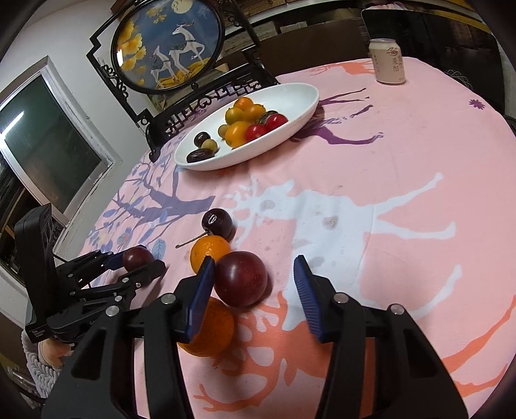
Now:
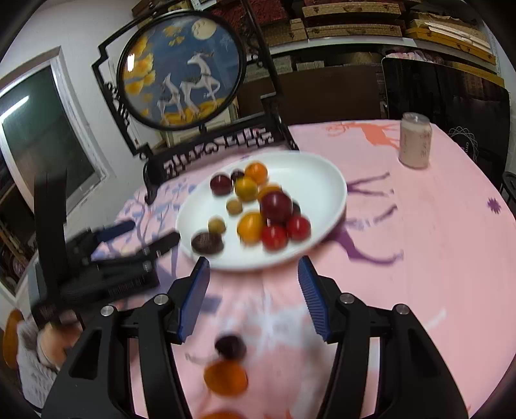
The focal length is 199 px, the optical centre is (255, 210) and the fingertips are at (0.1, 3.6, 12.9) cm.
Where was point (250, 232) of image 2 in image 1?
[235, 137]
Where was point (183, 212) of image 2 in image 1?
[181, 145]
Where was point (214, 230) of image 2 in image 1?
[207, 147]
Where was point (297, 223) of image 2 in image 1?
[274, 117]
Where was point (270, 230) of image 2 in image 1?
[252, 128]
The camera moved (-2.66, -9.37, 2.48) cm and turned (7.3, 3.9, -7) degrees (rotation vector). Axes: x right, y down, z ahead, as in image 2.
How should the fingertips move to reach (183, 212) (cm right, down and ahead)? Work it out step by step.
Match in image 1: (181, 145)
Lens distortion: too large to triangulate
Estimated depth ≈ 31.1 cm
Right of the camera ≈ -11.8 cm
Down from the camera ≈ 0.3 cm
From the fingertips = (right, down, depth) - fingertips = (-11.8, 0.3, 31.1) - (0.1, 3.6, 12.9) = (-11.9, -3.3, 18.2) cm
Between the fingers? no
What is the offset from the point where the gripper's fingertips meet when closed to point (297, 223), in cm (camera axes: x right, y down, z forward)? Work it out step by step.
Match in image 1: (274, 117)
Lens distortion: too large to triangulate
Estimated depth ≈ 21.4 cm
Right of the camera = (x - centre x) · depth / focal length = (297 - 255) · 21.4 / 199 = 4.5 cm
Down from the camera = (y - centre y) · depth / focal length = (223 - 210) · 21.4 / 199 = 1.4 cm
From the fingertips = (right, down, depth) - fingertips = (4.5, 1.4, 21.4) - (0.1, 3.6, 12.9) = (4.4, -2.2, 8.5) cm
Between the fingers? no
